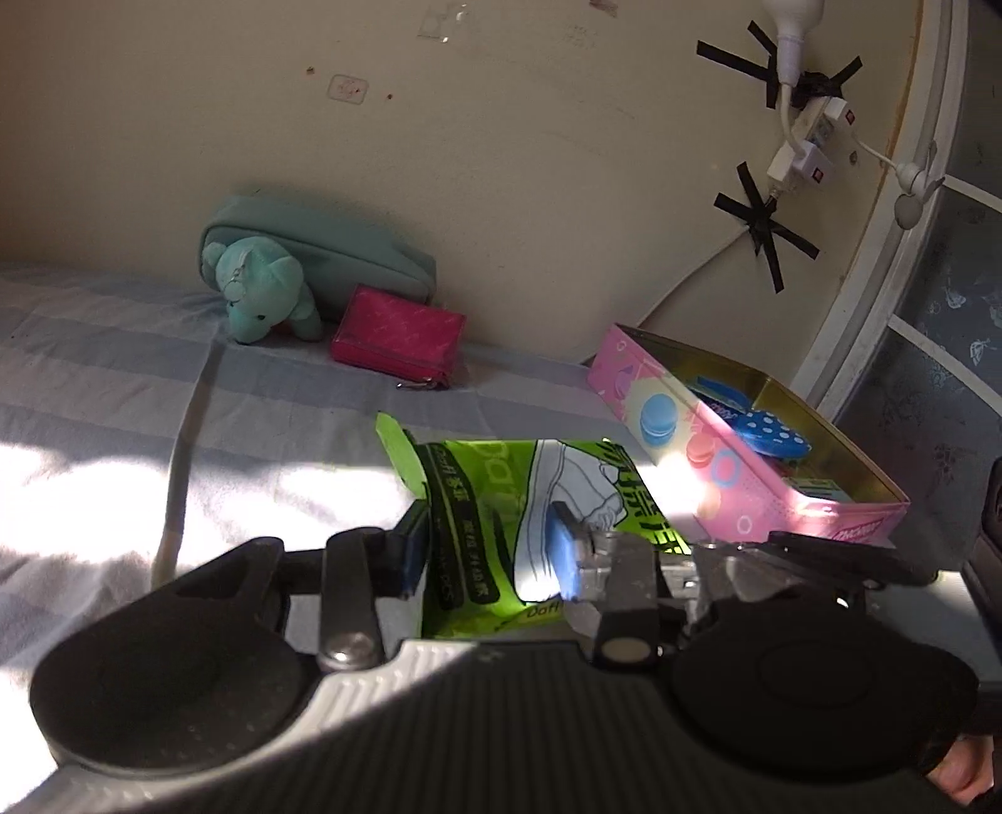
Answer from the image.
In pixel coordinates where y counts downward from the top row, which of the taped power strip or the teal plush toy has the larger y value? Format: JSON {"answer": "the teal plush toy"}
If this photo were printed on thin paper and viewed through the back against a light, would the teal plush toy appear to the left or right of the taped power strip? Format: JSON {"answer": "right"}
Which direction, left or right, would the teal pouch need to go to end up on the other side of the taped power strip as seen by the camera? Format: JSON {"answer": "right"}
